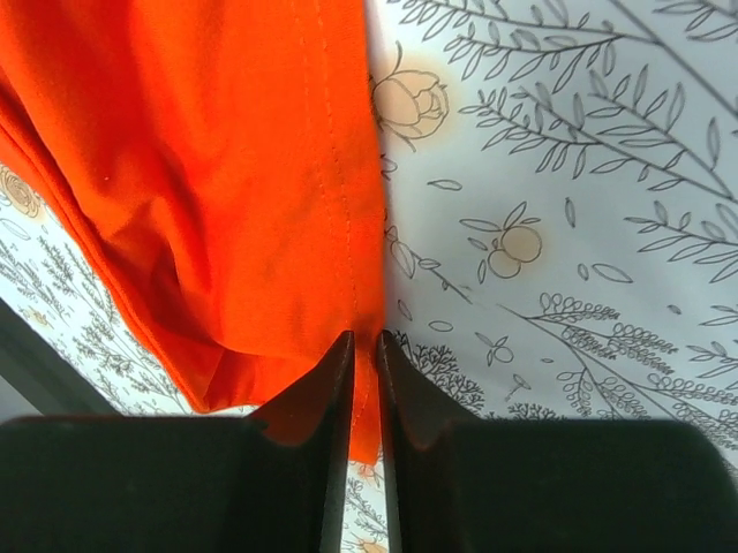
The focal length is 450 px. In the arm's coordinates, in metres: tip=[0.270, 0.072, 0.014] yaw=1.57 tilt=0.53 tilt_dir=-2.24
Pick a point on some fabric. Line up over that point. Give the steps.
Fabric: at (196, 141)
Where the gripper would land: (365, 339)
Error right in the image ~ -0.053 m
Error up in the image ~ 0.060 m
Image right, in the arm's axes = (cos(yaw), sin(yaw)) = (cos(1.57), sin(1.57)) = (0.001, 1.000)
Image up, in the arm's axes = (-sin(yaw), cos(yaw)) = (-1.000, 0.001)
Move = error right * image right + error up * image up = -0.053 * (0.001, 1.000) + 0.060 * (-1.000, 0.001) = (-0.060, -0.053) m
New position = tip + move = (0.270, 0.072) + (-0.060, -0.053) = (0.210, 0.019) m
Length of the move = sqrt((-0.060)**2 + (-0.053)**2) = 0.080 m
Lined up before the move (within 0.02 m)? 0.080 >= 0.02, so no
